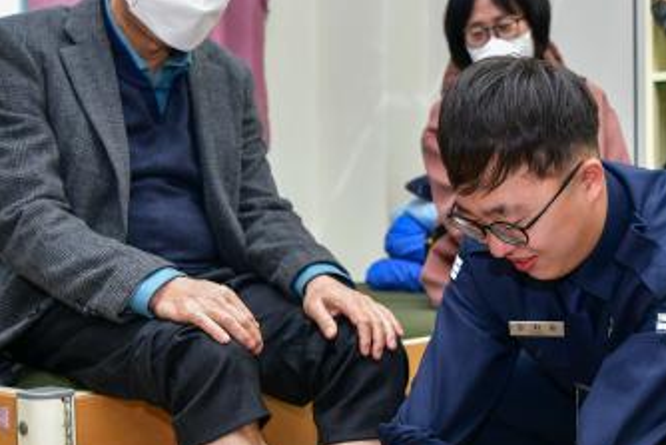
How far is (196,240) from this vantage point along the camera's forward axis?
1531mm

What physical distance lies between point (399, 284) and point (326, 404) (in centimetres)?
106

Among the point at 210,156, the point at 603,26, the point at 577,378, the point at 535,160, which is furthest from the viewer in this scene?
the point at 603,26

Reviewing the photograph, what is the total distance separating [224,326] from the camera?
1.25 meters

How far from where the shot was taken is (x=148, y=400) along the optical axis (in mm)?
1263

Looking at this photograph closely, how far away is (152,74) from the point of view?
153 cm

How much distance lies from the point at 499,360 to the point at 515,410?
14cm

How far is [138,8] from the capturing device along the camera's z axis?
147cm

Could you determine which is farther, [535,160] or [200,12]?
[200,12]

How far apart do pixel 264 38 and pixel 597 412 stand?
2.16 m

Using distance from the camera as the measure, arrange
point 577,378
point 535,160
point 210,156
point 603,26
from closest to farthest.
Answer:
point 535,160 < point 577,378 < point 210,156 < point 603,26

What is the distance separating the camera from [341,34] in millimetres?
3322

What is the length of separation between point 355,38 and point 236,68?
170 cm

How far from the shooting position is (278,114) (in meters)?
3.21

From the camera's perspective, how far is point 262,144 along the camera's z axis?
5.63 feet

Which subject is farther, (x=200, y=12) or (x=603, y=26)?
(x=603, y=26)

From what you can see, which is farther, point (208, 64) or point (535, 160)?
point (208, 64)

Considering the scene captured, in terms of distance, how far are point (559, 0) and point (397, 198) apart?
2.48 ft

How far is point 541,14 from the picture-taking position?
6.63 feet

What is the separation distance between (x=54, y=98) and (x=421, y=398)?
614mm

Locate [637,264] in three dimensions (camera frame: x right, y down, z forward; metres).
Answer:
(0.31, 0.04, 1.09)

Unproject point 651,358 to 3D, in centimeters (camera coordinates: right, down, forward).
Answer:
(31, 13, 105)

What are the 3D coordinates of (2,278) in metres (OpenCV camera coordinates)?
(-0.41, 0.07, 1.39)
